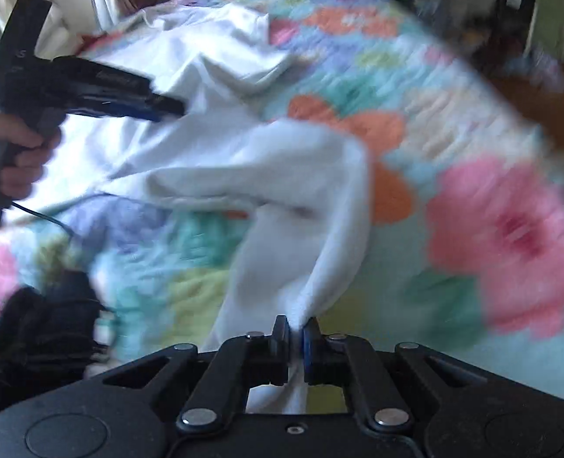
So how far away from us is the quilt at [496, 226] in this picture?
[A] 350 millimetres [B] 191 millimetres
=> B
What is the distance between the camera and the white shirt at [290, 191]?
[A] 187 millimetres [B] 374 millimetres
=> A
What depth would a depth sensor at the camera report for point [321, 10]?
[A] 281 millimetres [B] 515 millimetres
=> B
For this photo, is point [543, 334] or point [221, 372] closer to the camera?
[A] point [221, 372] [B] point [543, 334]
=> A
Check whether the distance from the camera to point [116, 322] exceeds 280 millimetres.
[A] No [B] Yes
=> A
What's the depth of point [496, 46] in this frame?
[A] 386 millimetres [B] 707 millimetres [C] 1292 millimetres [D] 2363 millimetres
=> C
